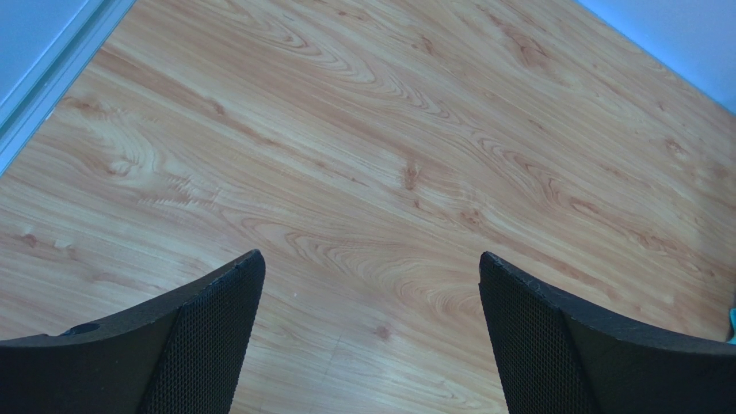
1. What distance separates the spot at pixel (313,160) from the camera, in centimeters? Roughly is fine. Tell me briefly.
The depth of the spot at pixel (313,160) is 39 cm.
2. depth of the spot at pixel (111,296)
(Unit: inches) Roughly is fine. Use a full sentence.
Seen from the camera, the spot at pixel (111,296) lies at a depth of 12 in.
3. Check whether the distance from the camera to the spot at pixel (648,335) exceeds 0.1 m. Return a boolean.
False
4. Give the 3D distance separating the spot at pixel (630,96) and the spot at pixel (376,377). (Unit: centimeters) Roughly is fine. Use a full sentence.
A string stretched from the spot at pixel (630,96) to the spot at pixel (376,377) would measure 59 cm.
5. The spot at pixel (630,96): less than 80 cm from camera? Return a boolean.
True
